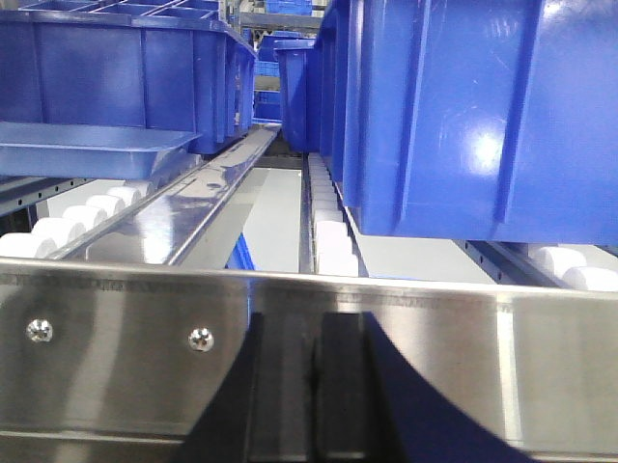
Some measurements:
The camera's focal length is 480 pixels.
<question>Can you tell how far the large blue bin seen at column 473, row 105 is from the camera? Use a full sentence.</question>
<answer>The depth of the large blue bin seen at column 473, row 105 is 28.9 centimeters.</answer>
<question>What's the camera's distance to the white rollers seen at column 67, row 226? Use a full sentence.</question>
<answer>In camera coordinates, the white rollers seen at column 67, row 226 has a depth of 29.0 centimeters.</answer>
<question>Give the depth of point column 92, row 368 relative to the camera. Use a full sentence.</question>
<answer>The depth of point column 92, row 368 is 19.0 centimeters.</answer>
<question>Is point column 491, row 353 more distant from the camera than 50 centimeters?</question>
<answer>no</answer>
<question>How far back from the lens is point column 15, row 16? Use a full sentence.</question>
<answer>Point column 15, row 16 is at a depth of 58.1 centimeters.</answer>
